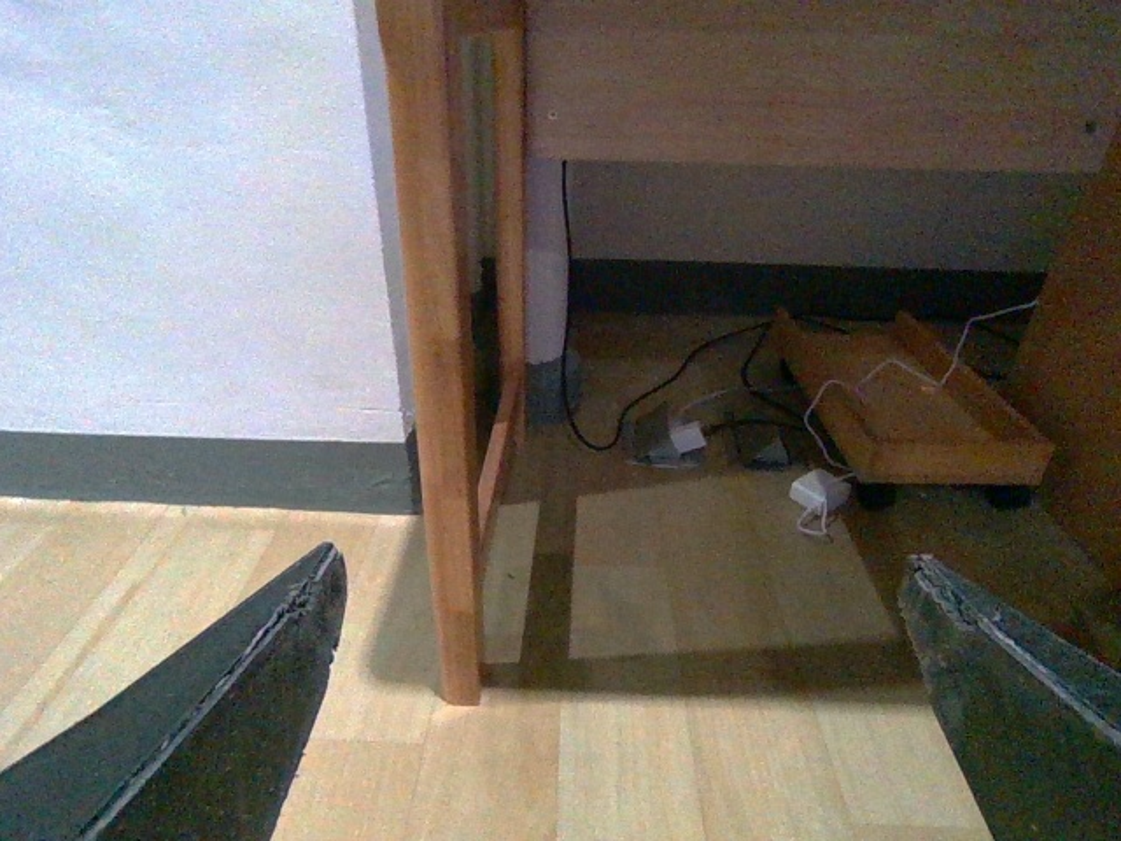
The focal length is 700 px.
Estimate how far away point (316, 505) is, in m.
0.928
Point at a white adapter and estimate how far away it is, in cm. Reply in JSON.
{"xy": [818, 491], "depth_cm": 94.5}
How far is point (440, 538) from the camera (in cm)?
56.5
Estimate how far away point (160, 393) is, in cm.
84.3
